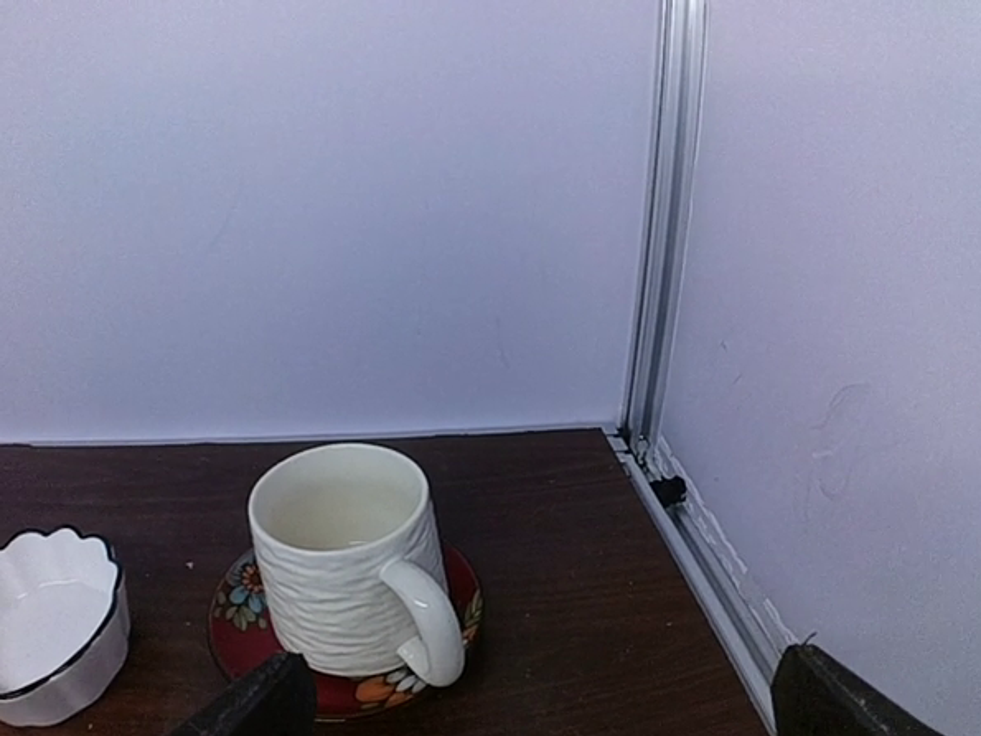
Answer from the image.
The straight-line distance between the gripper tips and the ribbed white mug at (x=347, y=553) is 0.15 m.
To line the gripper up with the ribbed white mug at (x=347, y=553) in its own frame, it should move 0.08 m to the left and 0.06 m down.
